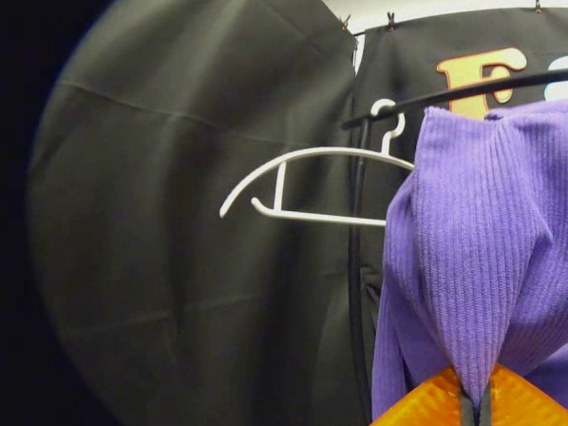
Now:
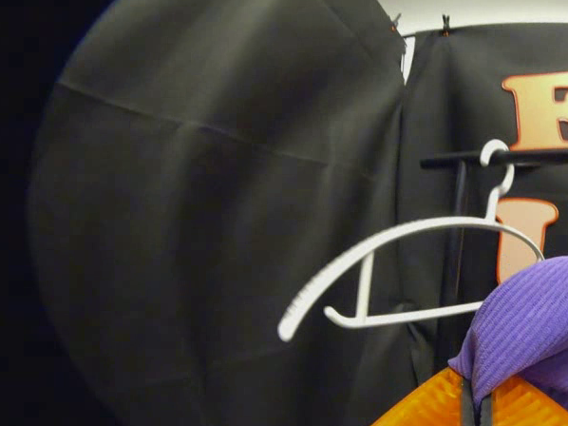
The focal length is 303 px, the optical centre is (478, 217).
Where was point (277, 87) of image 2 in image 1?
[243, 85]
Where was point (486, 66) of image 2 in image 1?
[425, 53]
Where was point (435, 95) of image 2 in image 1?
[381, 82]
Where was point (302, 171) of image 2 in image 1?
[265, 150]
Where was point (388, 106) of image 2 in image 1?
[341, 94]
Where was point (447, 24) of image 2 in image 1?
[392, 20]
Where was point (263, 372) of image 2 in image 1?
[232, 313]
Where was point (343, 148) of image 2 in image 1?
[299, 132]
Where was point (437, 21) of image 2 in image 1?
[383, 18]
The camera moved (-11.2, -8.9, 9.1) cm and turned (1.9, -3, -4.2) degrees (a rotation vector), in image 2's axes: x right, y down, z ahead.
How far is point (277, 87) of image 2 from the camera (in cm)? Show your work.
Match in image 1: (243, 85)
Lens distortion: too large to triangulate
Depth by eye: about 37.3 cm
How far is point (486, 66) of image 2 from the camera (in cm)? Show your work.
Match in image 1: (425, 53)
Lens distortion: too large to triangulate
Depth by eye: about 80.6 cm
